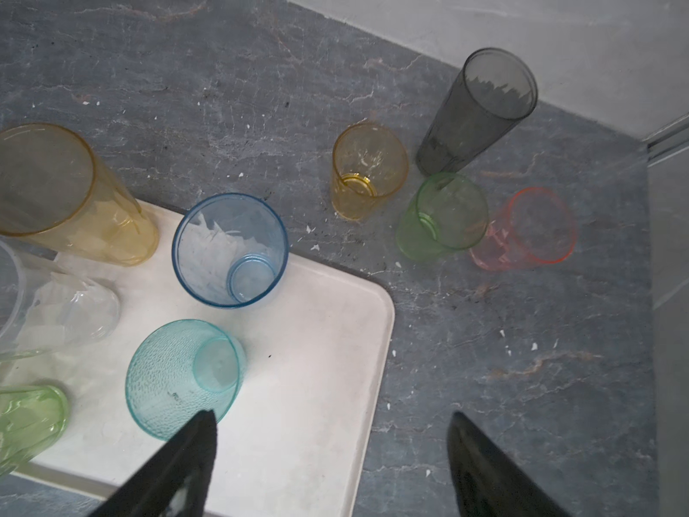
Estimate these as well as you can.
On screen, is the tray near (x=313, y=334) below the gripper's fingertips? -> No.
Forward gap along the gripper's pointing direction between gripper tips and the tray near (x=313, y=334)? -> Around 209 mm forward.
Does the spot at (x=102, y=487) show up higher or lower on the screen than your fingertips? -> The spot at (x=102, y=487) is lower in the picture.
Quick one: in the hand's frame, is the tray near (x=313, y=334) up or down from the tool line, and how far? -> Shift 141 mm down.
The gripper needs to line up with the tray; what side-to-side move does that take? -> It's 27 mm to the left.
